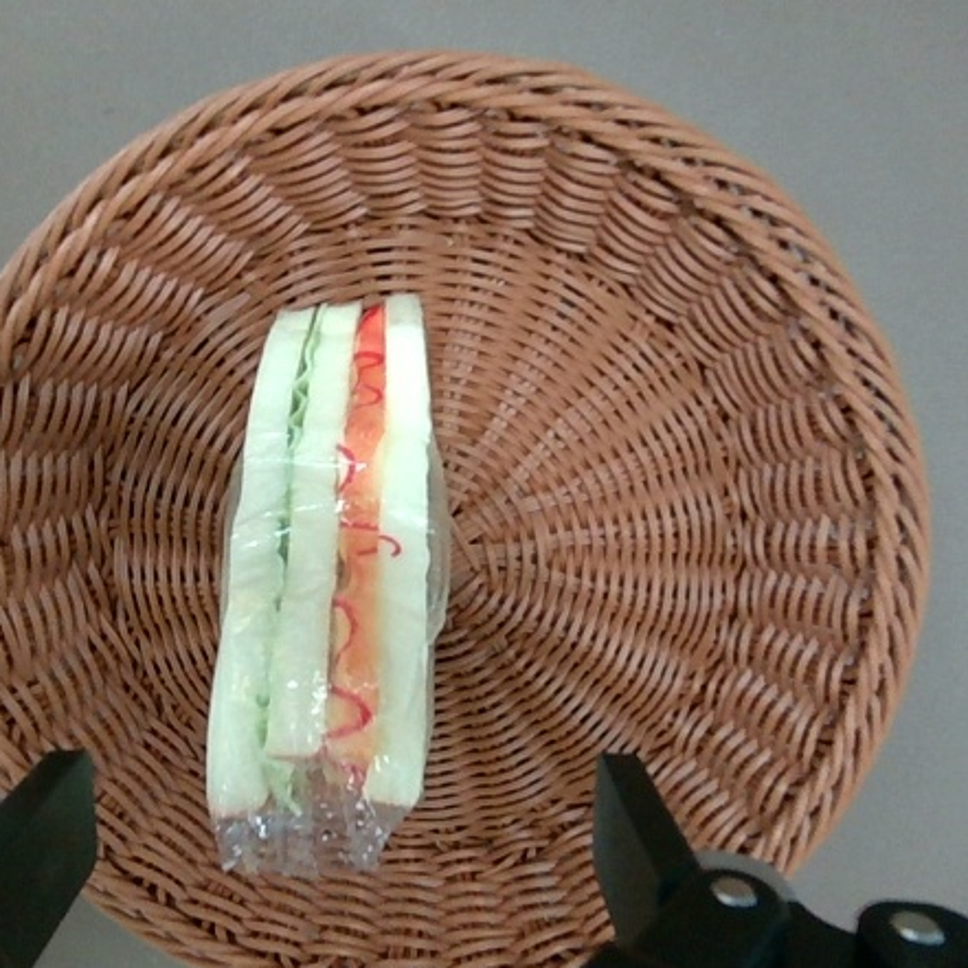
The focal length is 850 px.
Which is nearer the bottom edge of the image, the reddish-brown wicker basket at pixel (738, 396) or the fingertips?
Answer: The fingertips.
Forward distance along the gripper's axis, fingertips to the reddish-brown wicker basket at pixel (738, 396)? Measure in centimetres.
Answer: Approx. 12.1 centimeters.
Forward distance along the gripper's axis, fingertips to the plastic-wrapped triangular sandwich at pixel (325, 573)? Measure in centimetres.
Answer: Approx. 4.5 centimeters.
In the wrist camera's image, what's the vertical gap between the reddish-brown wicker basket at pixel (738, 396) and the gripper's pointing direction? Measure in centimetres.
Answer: Up 6.5 centimeters.
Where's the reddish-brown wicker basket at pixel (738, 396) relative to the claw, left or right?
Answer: Right.
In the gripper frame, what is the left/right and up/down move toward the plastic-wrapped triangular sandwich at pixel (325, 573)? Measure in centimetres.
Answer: Left 0.9 centimeters, then up 2.6 centimeters.
